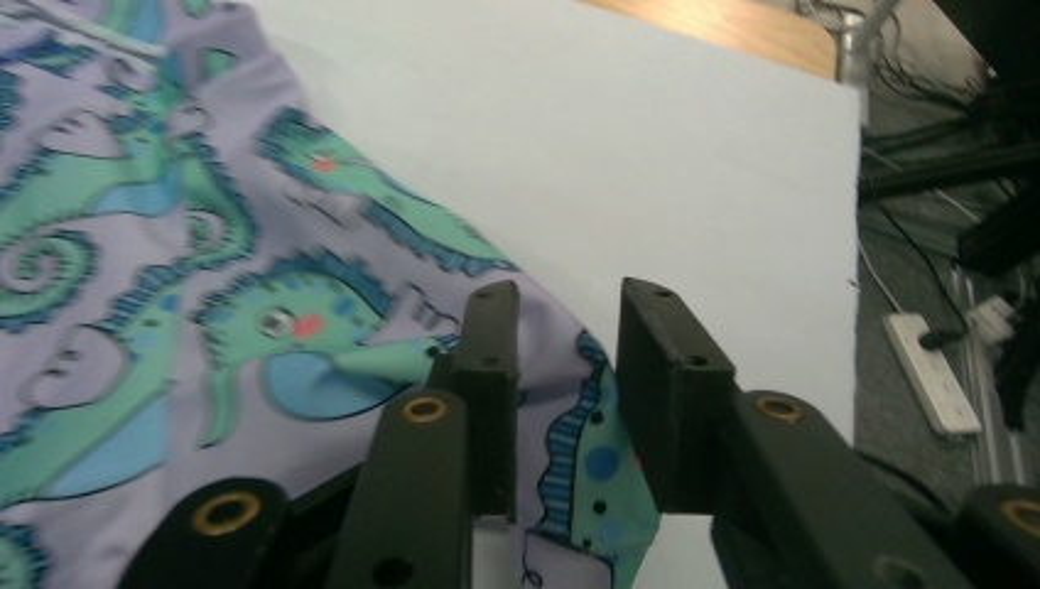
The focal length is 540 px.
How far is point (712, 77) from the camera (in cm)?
24.9
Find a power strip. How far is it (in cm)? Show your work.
Pixel: (933, 369)
Opposite edges: (899, 311), (960, 434)
Apparent span = √((960 − 899)² + (434 − 311)²) = 137 px
True span ≈ 20.2 cm
Distance = focal length × true span / apparent span = 540 × 20.2 / 137 = 79.6 cm
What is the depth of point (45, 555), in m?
0.123
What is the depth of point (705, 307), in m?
0.182
